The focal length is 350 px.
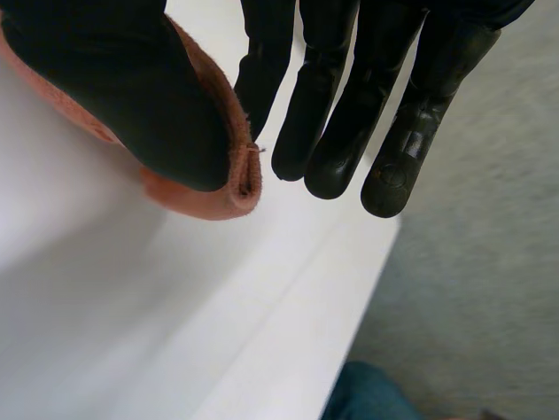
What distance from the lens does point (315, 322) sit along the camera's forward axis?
45.3cm

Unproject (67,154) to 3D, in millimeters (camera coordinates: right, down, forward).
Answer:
(-179, -47, 291)

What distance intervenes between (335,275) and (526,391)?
69.4 cm

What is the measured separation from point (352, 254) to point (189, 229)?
0.310 meters

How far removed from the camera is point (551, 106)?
590mm

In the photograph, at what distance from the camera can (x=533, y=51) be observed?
22.41 inches

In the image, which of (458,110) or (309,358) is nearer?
(309,358)

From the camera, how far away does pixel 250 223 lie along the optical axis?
1.397ft

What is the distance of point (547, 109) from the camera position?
59.3 cm

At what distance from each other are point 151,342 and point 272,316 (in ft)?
0.476

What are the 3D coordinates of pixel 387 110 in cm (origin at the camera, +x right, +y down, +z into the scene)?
(22.1, -20.4, 71.2)

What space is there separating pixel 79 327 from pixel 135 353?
50mm

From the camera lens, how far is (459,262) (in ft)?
2.576

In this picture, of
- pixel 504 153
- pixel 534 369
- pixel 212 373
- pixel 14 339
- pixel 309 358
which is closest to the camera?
pixel 14 339

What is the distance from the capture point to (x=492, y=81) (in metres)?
0.612

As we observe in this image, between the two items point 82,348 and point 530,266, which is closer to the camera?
point 82,348

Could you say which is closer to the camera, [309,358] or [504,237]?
[309,358]

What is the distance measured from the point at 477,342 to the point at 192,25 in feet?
3.012

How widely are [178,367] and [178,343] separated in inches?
0.78

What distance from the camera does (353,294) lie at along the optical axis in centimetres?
54.2

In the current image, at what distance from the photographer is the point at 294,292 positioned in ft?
1.451

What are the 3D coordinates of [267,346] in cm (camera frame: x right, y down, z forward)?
(-1.3, 15.0, 38.2)

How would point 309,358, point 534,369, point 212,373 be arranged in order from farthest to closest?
point 534,369 > point 309,358 > point 212,373
